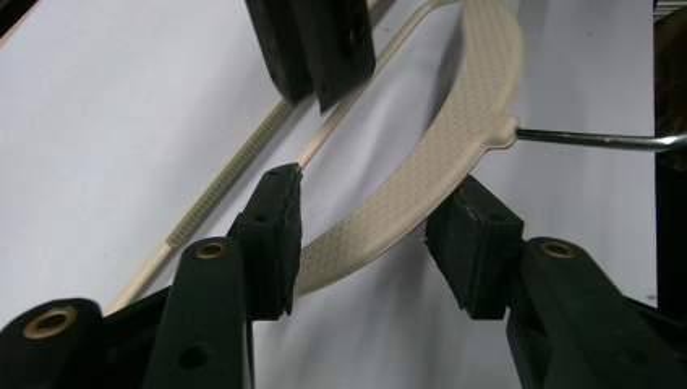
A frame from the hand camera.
Q1. How much distance lies between the spot at pixel (324, 96) and the spot at pixel (438, 284), point to point, in m?
A1. Approx. 0.079 m

Q2. does the spot at pixel (285, 203) sit closer to the lens than the spot at pixel (438, 284) does
Reply YES or NO.
A2. YES

Q3. Determine the additional camera distance of the spot at pixel (324, 96) over the spot at pixel (477, 302). (in m)
A3. Approx. 0.036 m

